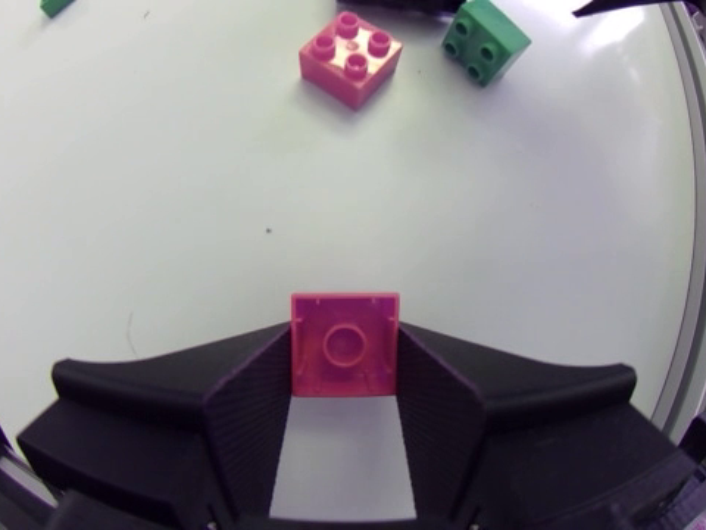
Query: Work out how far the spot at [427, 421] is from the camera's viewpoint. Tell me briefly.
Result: Roughly 7.0 cm.
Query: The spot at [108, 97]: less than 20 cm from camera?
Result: Yep.
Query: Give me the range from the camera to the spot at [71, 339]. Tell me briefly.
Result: Maybe 11.9 cm.
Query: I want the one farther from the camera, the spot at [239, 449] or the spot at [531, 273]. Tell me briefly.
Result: the spot at [531, 273]
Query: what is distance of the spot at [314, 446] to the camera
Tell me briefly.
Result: 12.7 cm, roughly.
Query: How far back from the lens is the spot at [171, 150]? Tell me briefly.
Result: It's about 12.5 cm away.
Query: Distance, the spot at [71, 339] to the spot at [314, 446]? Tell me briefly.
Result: That's roughly 12.8 cm.
